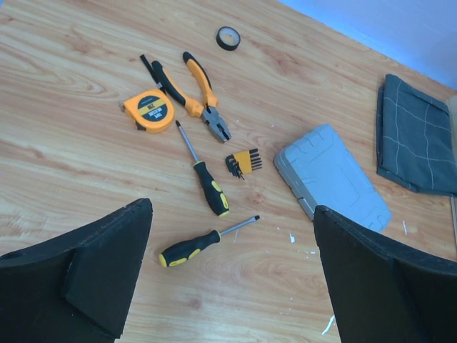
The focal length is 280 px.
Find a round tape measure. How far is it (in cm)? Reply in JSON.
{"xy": [151, 110], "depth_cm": 39.0}
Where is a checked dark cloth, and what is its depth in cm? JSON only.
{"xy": [416, 158], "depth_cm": 56.2}
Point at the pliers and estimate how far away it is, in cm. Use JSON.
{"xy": [207, 111], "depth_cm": 43.5}
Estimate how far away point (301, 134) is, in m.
0.500
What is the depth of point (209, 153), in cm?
42.6
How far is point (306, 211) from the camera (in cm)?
44.6
